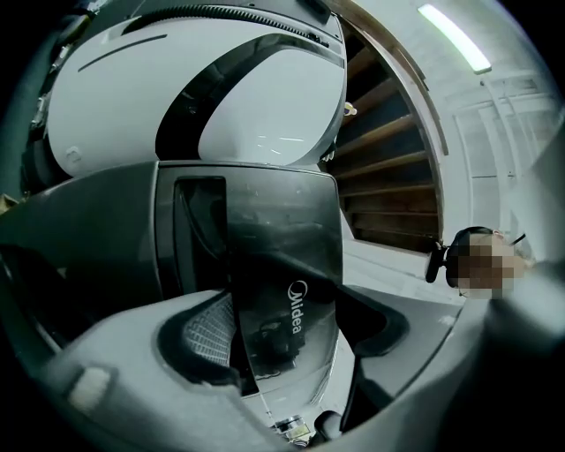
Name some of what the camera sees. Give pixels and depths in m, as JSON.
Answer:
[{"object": "detergent drawer", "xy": [284, 266], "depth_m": 0.089}]

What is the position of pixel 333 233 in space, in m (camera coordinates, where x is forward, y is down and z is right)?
(0.102, 0.008, 0.039)

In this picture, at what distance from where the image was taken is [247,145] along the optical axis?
0.967ft

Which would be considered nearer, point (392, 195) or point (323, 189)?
point (323, 189)

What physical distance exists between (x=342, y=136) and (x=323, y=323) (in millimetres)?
1561

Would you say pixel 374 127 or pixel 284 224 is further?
pixel 374 127

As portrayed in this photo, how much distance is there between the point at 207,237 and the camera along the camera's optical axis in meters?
0.074

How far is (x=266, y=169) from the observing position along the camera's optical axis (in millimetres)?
85

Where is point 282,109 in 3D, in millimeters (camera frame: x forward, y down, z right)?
(239, -247, -5)

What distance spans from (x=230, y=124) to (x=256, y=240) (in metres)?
0.274

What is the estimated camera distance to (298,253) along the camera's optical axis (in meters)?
0.093

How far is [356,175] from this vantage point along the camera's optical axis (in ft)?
4.650

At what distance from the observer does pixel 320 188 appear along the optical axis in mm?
102

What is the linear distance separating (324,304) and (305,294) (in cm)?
2.1

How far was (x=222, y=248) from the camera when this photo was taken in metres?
0.077

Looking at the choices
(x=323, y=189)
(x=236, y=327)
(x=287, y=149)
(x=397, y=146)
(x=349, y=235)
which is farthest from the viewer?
(x=349, y=235)

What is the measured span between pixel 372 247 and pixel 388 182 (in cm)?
90.1

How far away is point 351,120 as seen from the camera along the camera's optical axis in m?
1.010
